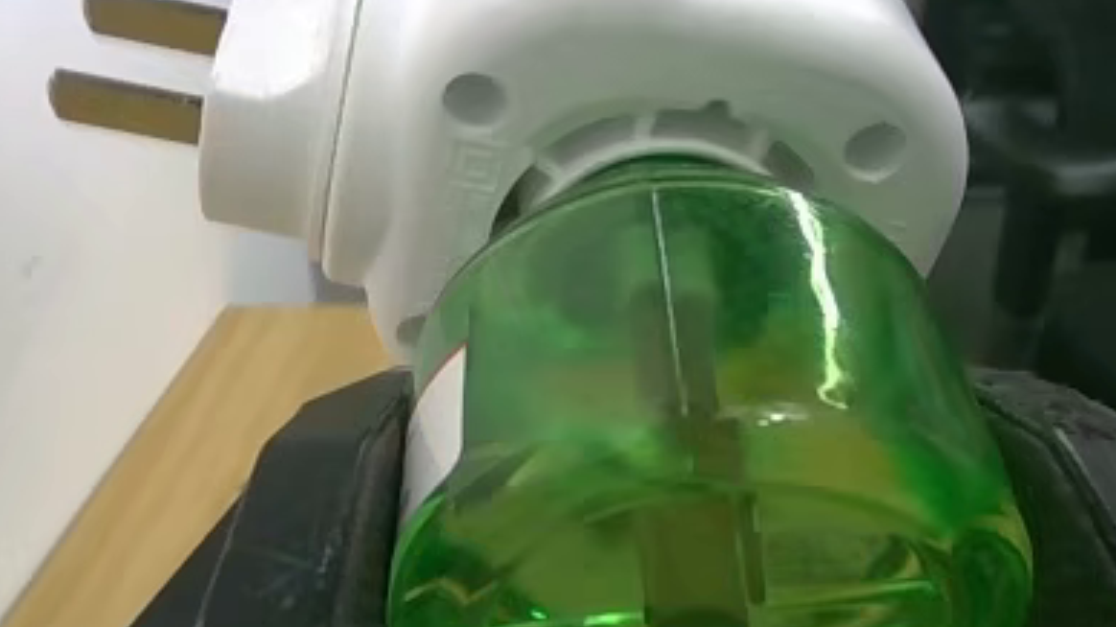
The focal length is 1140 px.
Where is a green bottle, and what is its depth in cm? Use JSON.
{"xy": [714, 553], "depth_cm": 6.9}
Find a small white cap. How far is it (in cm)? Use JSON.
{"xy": [280, 64], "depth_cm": 10.0}
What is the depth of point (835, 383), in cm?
7.0
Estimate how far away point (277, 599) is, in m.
0.064
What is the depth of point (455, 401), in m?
0.075
